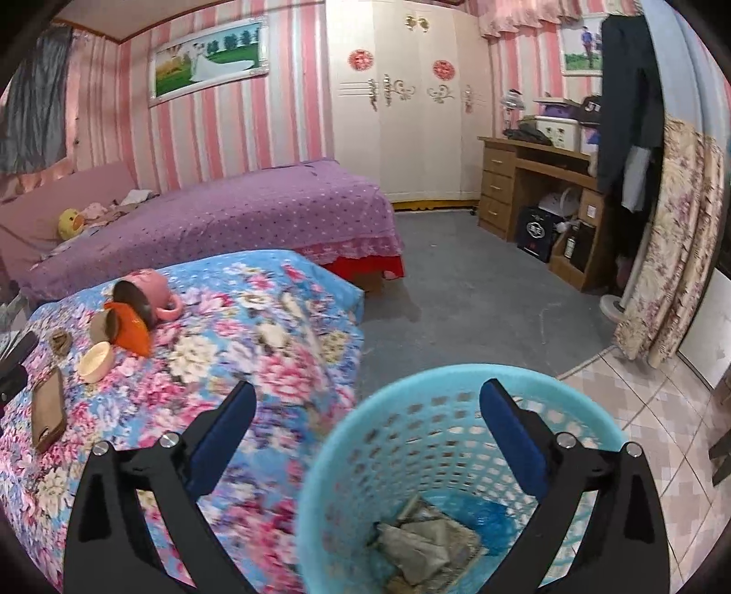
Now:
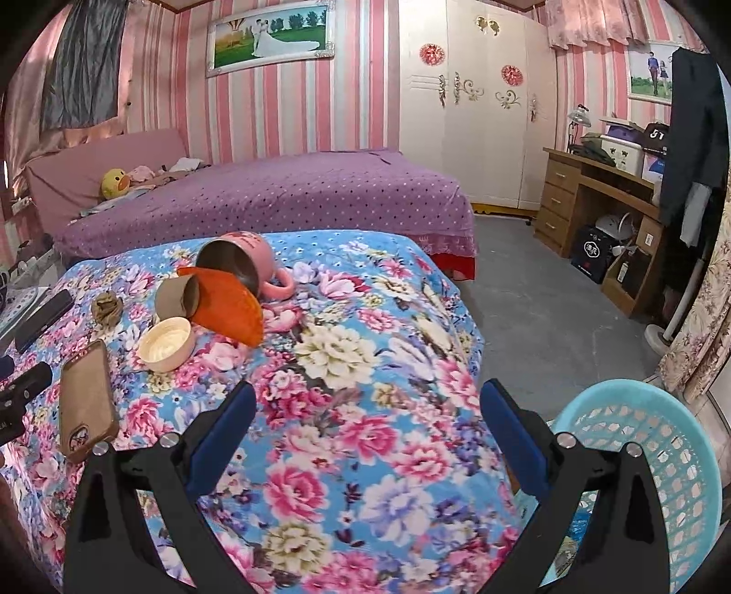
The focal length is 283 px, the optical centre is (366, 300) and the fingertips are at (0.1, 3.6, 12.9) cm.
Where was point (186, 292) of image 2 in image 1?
[108, 322]
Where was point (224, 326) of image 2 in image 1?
[131, 344]
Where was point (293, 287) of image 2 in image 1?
[180, 309]
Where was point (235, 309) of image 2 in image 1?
[134, 331]
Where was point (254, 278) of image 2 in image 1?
[149, 306]
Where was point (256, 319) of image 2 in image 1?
[145, 337]
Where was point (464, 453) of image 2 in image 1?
[259, 430]
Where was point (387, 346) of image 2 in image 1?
[225, 348]
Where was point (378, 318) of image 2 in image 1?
[227, 326]
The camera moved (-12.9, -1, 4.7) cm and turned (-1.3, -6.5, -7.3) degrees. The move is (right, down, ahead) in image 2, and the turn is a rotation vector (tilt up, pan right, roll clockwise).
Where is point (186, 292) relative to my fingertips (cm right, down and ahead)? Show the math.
Same point in image 1: (108, 322)
Lens distortion: too large to triangulate
Depth ≈ 24.5 cm
Right of the camera ≈ -18.3 cm
Down from the camera ≈ -0.8 cm
From the fingertips = (right, down, depth) − fingertips = (-18.3, -0.8, 24.5) − (0.1, 3.6, 12.9) = (-18.4, -4.4, 11.6) cm
Between the fingers? no
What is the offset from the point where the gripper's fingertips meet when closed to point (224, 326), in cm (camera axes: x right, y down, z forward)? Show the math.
Same point in image 1: (131, 344)
Lens distortion: too large to triangulate
Depth ≈ 23.9 cm
Right of the camera ≈ -13.3 cm
Down from the camera ≈ 2.4 cm
From the fingertips = (right, down, depth) − fingertips = (-13.3, 2.4, 23.9) − (0.1, 3.6, 12.9) = (-13.4, -1.2, 11.0) cm
Between the fingers? no
